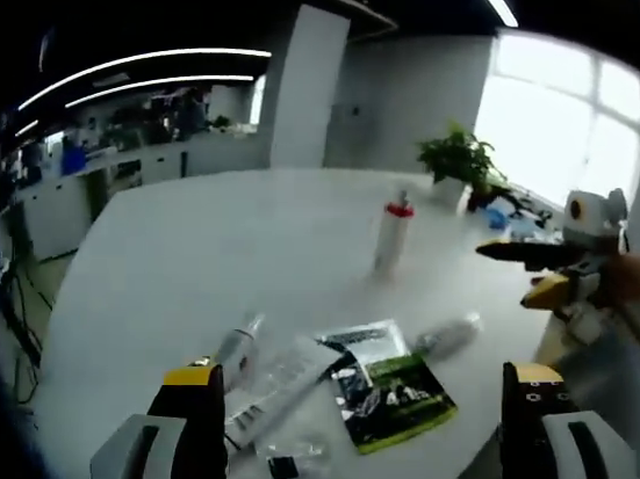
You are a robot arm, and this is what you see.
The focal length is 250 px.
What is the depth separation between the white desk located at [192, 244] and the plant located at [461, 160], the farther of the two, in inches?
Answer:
16.5 inches
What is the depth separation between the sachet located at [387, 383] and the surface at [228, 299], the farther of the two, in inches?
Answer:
4.1 inches
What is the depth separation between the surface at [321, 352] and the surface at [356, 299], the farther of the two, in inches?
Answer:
3.9 inches
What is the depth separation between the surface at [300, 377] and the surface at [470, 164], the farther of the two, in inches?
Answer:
25.5 inches
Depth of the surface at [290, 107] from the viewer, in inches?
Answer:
97.4 inches
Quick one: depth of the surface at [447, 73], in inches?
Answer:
77.1 inches
